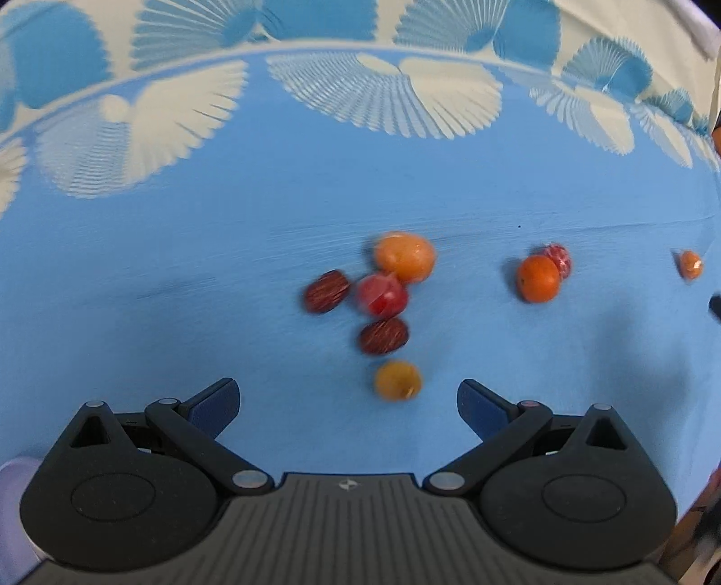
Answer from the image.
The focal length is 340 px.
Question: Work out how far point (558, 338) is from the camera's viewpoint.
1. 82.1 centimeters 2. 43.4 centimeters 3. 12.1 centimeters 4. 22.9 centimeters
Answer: 4.

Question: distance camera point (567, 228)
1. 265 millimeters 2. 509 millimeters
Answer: 1.

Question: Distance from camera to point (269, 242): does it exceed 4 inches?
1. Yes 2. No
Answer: 1.

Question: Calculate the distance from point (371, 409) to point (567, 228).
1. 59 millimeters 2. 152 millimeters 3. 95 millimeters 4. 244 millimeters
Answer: 4.

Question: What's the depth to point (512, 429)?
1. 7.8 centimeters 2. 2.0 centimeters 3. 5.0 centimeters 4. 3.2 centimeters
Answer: 1.

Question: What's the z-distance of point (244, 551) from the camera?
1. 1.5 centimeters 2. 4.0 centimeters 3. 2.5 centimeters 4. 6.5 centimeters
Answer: 2.

